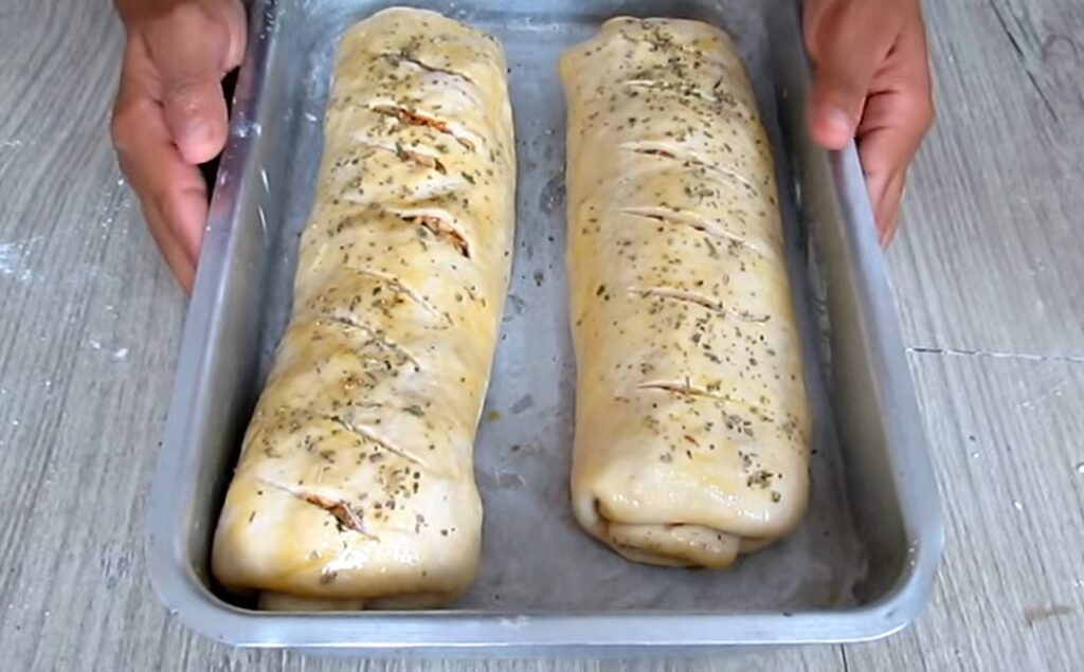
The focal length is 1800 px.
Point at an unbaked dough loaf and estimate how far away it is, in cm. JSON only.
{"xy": [386, 332], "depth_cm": 77.8}
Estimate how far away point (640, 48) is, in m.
0.90
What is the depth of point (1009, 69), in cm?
97.3
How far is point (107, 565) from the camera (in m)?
0.77
